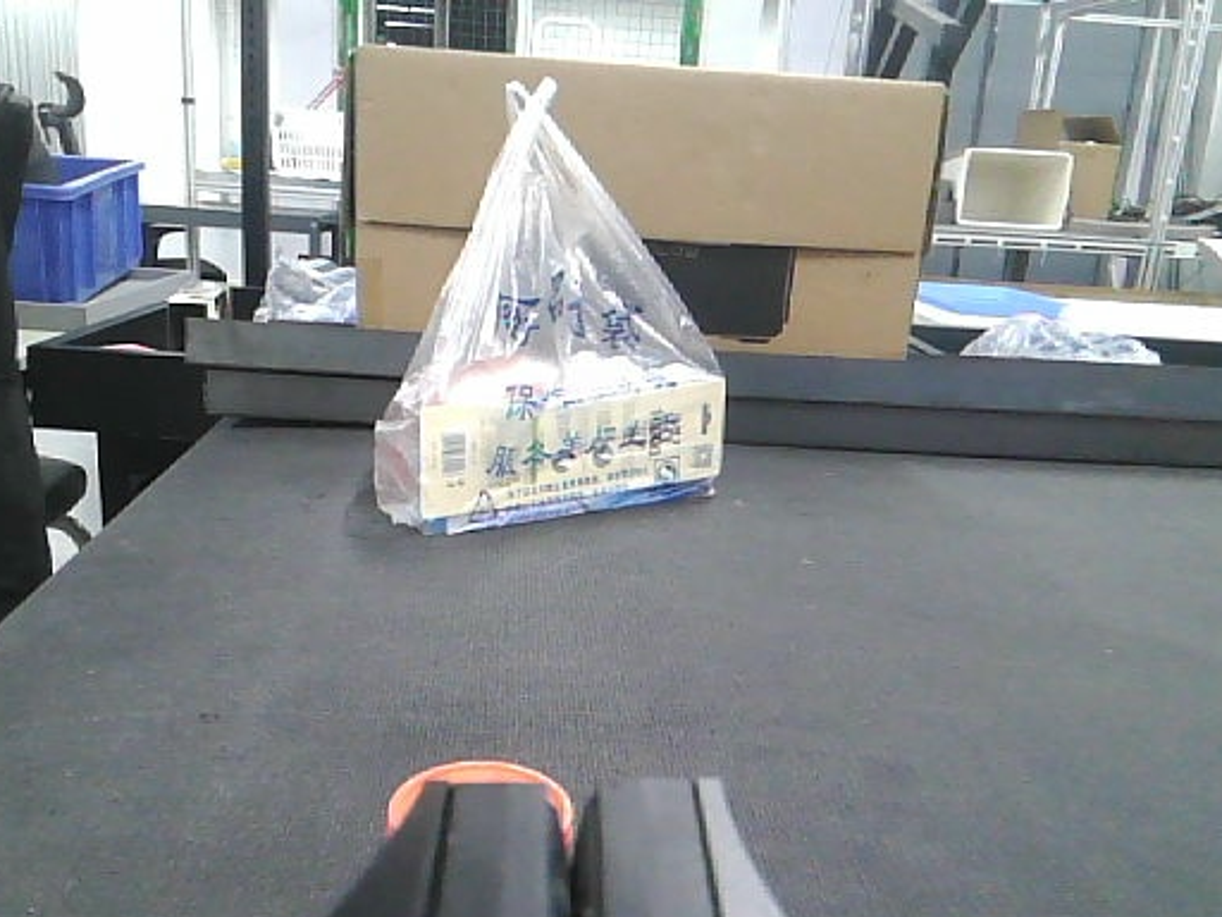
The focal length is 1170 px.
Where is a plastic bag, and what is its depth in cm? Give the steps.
Pixel: (550, 385)
Endpoints: (505, 141), (563, 517)
Size in pixels = sqrt((563 - 505)^2 + (517 - 141)^2) = 380 px
Actual size: about 23.7 cm
Depth = focal length * actual size / size in pixels = 1170 * 23.7 / 380 = 73.0 cm
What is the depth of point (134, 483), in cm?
129.9
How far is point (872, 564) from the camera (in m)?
0.692
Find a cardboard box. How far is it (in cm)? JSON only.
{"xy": [650, 144], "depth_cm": 88.4}
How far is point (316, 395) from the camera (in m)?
0.905
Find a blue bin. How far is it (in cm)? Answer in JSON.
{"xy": [72, 232], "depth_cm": 139.2}
